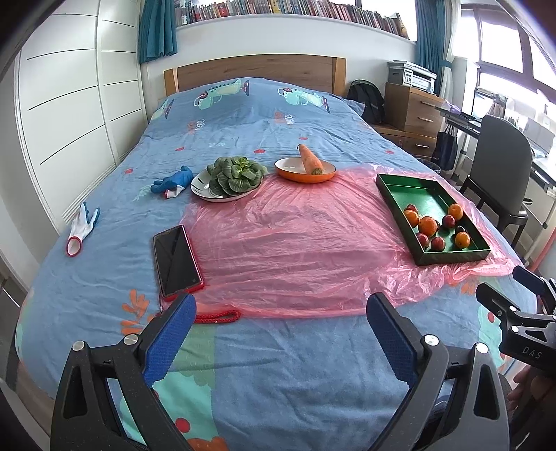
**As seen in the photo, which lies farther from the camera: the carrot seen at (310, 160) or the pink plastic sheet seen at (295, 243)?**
carrot

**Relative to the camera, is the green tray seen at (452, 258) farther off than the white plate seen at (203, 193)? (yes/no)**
no

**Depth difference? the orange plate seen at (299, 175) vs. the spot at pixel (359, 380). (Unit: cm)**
32.0

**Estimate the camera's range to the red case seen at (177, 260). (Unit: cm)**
34.7

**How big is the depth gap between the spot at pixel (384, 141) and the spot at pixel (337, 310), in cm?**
63.0

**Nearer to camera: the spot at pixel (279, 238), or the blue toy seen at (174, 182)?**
spot at pixel (279, 238)

